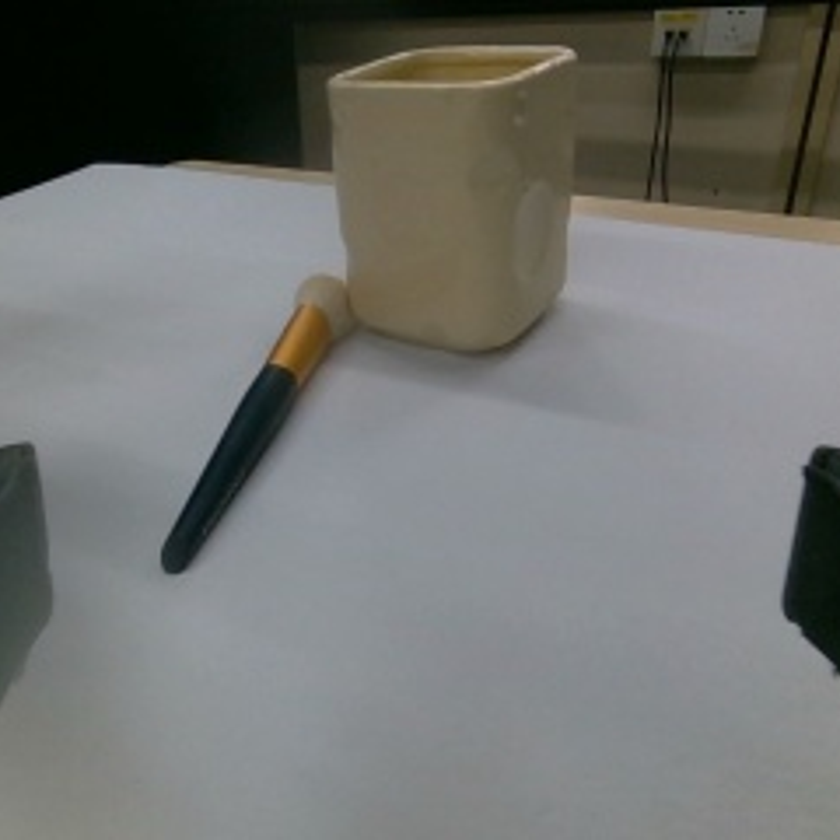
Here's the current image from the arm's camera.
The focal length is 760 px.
1. If the photo is rotated 180 degrees, on which side of the slim small-headed brush located at (323,323) does the square cream ceramic cup located at (453,113) appear, left or right?
a. left
b. right
a. left
2. Which way would a fan aimed from the square cream ceramic cup located at (453,113) at the slim small-headed brush located at (323,323) push the air, right or left as seen by the camera?
a. right
b. left
b. left
